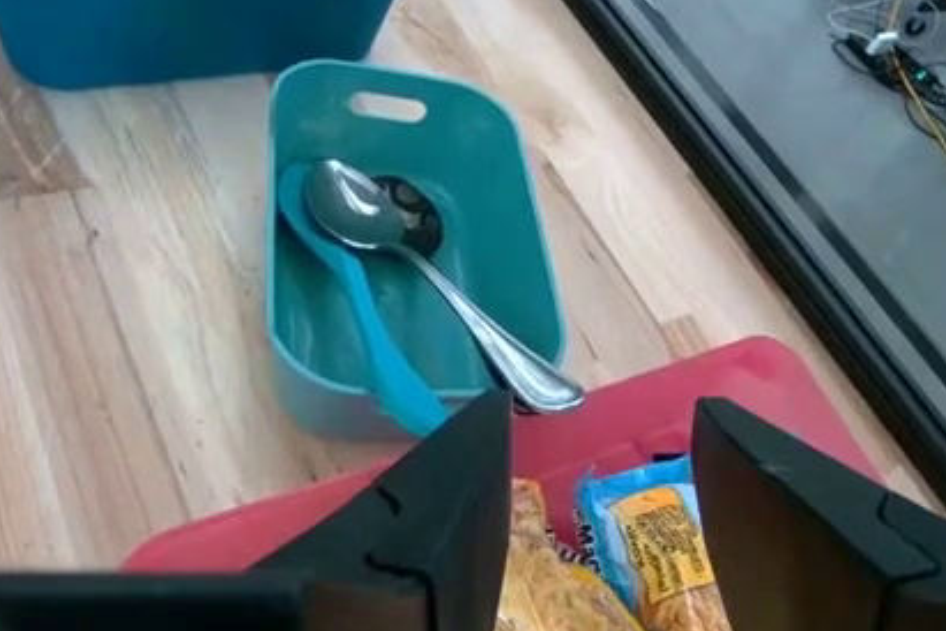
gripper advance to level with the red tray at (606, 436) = 5.8 inches.
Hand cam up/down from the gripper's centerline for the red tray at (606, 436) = Down.
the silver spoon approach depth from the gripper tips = 8.6 inches.
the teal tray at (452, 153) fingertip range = 10.4 inches.
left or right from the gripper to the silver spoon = Left.
